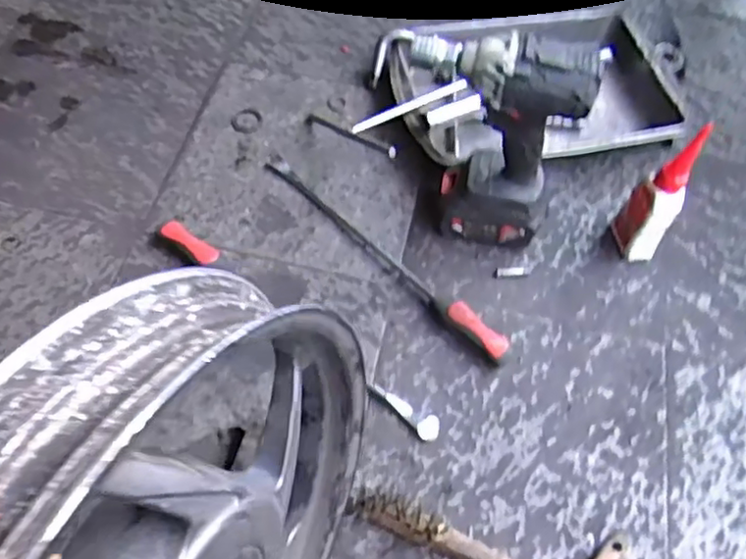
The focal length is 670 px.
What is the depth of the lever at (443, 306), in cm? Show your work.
Edges: (271, 157), (505, 354)
Actual size across the line of sight ≈ 34.2 cm
Size in the image = sqrt((505 - 271)^2 + (354 - 157)^2) = 306 px
Distance = focal length * actual size / size in the image = 670 * 34.2 / 306 = 74.9 cm
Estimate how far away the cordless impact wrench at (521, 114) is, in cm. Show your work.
Edges: (526, 36), (487, 243)
Actual size across the line of sight ≈ 21.8 cm
Size in the image = sqrt((526 - 487)^2 + (243 - 36)^2) = 211 px
Distance = focal length * actual size / size in the image = 670 * 21.8 / 211 = 69.2 cm
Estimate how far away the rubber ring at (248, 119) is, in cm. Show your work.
Edges: (230, 121), (262, 120)
Actual size across the line of sight ≈ 4.2 cm
Size in the image = sqrt((262 - 230)^2 + (121 - 120)^2) = 32 px
Distance = focal length * actual size / size in the image = 670 * 4.2 / 32 = 87.9 cm
